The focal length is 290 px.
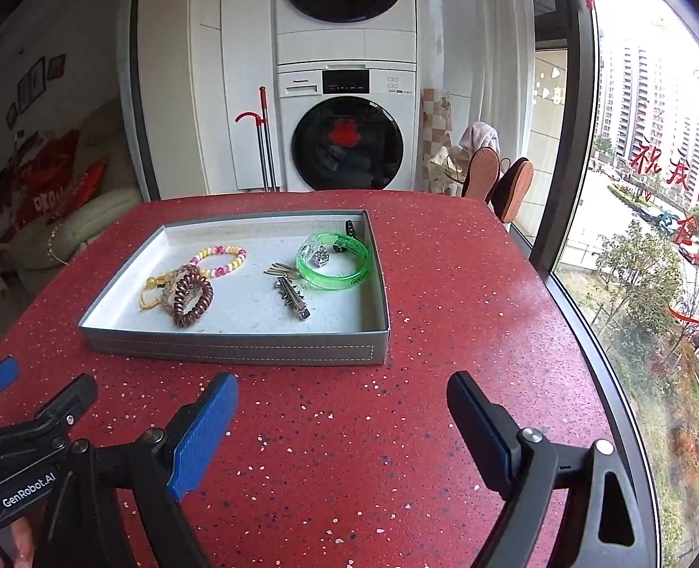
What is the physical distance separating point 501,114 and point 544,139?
0.326 m

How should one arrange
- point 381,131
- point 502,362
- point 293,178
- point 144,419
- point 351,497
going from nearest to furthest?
1. point 351,497
2. point 144,419
3. point 502,362
4. point 381,131
5. point 293,178

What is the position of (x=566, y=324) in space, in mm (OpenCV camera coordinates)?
(224, 38, 238)

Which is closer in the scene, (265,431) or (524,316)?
(265,431)

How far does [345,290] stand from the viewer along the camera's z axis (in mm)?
280

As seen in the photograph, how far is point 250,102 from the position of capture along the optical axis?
1088mm

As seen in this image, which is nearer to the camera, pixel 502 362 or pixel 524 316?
pixel 502 362

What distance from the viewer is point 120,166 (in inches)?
42.30

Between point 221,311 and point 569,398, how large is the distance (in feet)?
1.043

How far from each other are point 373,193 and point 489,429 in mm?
478

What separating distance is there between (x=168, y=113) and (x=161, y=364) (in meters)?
1.113

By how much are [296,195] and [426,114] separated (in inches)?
38.93

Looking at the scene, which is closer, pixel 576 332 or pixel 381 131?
pixel 576 332

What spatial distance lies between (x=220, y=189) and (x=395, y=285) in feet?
3.821

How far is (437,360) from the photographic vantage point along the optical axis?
0.216m

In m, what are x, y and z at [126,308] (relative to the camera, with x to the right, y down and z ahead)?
(-0.251, 0.025, 0.257)

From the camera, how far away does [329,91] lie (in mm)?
1036

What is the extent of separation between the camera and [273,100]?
1.081m

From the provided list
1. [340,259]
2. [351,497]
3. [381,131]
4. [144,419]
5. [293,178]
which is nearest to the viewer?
[351,497]

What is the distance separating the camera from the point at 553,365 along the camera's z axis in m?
0.202

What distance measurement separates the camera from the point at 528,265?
32.5cm

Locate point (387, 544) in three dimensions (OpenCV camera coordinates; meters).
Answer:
(0.022, 0.140, 0.110)

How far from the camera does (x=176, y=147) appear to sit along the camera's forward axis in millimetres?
925
